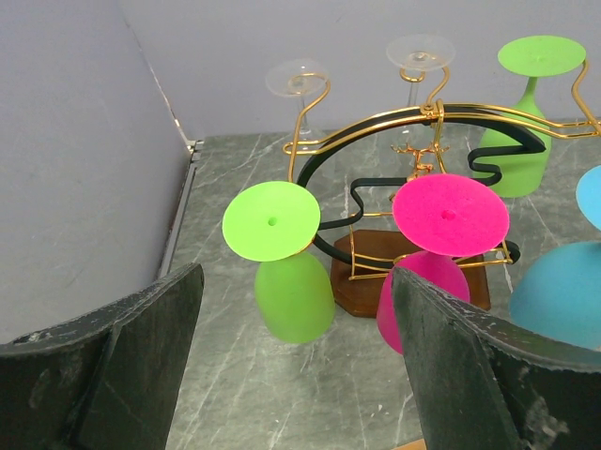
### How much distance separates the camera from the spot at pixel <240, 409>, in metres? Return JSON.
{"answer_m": 0.456}

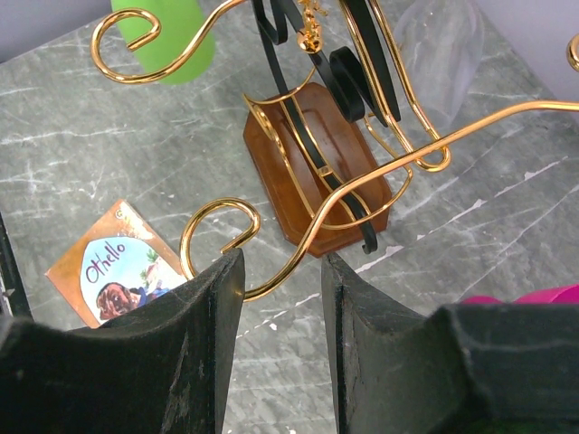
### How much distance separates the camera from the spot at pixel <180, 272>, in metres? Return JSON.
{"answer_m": 0.416}

